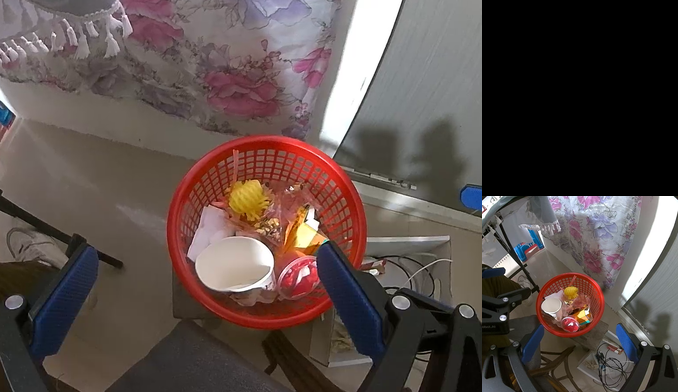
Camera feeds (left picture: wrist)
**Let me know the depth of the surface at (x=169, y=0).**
10.1 inches

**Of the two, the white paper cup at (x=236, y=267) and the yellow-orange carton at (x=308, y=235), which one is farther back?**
the yellow-orange carton

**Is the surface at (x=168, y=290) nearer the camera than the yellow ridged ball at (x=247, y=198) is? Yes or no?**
no

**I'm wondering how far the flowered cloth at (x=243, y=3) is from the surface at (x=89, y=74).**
14.1 inches

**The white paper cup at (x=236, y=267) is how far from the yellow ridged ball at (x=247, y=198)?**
3.1 inches

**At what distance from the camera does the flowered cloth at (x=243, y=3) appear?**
9.1 inches

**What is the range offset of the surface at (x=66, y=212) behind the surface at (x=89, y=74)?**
11.8 inches

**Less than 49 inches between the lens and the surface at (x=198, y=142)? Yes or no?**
yes

